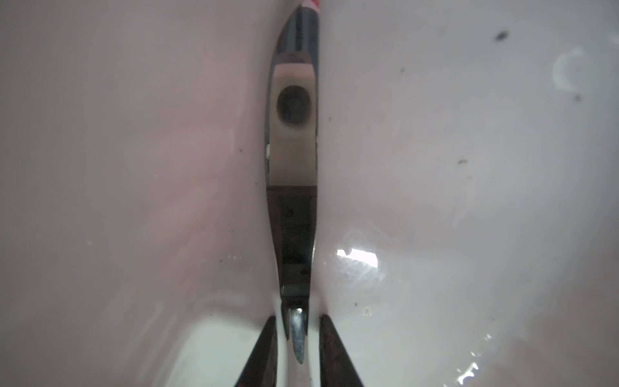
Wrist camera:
> Determine whether point (244, 97) is located at a distance greater than 2.6 cm from the camera.
(a) Yes
(b) No
(a) Yes
> Tell me how far into the scene point (472, 169) sits, measured from the camera.
(a) 7.0 cm
(b) 22.6 cm
(c) 3.9 cm
(d) 12.6 cm
(a) 7.0 cm
> I'm trying to tell which is farther from the camera, point (340, 320) or point (189, 191).
(a) point (340, 320)
(b) point (189, 191)
(a) point (340, 320)
> which is nearer, point (260, 232) or point (308, 363)
(a) point (308, 363)
(b) point (260, 232)
(b) point (260, 232)
> Depth estimate for point (61, 183), please.
(a) 1.9 cm
(b) 7.0 cm
(c) 3.6 cm
(d) 13.6 cm
(b) 7.0 cm
